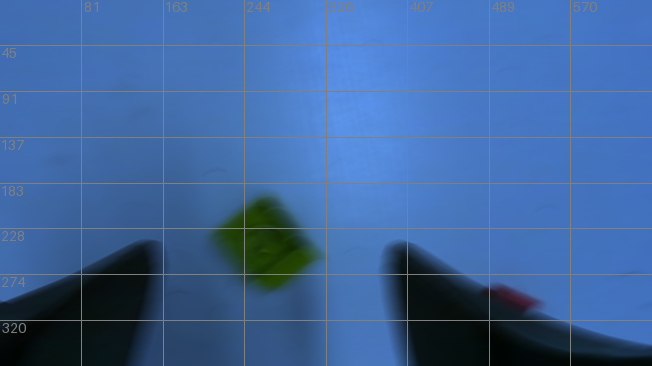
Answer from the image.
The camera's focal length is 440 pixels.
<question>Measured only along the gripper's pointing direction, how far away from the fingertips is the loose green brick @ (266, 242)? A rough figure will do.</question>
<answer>Still 37 mm.</answer>
